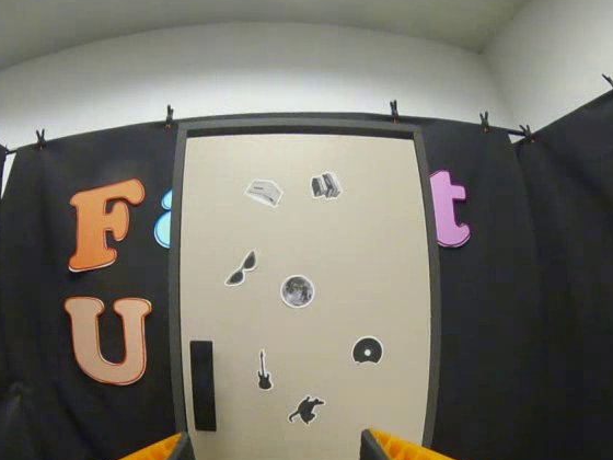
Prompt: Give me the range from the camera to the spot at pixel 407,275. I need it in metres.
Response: around 0.483 m

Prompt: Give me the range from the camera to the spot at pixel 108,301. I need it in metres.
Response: around 0.896 m

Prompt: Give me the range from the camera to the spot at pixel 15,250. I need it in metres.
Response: around 0.873 m

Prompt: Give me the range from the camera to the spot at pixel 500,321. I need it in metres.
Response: around 1.006 m

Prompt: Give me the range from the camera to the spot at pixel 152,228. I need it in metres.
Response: around 0.967 m

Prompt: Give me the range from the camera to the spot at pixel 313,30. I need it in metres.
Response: around 1.798 m

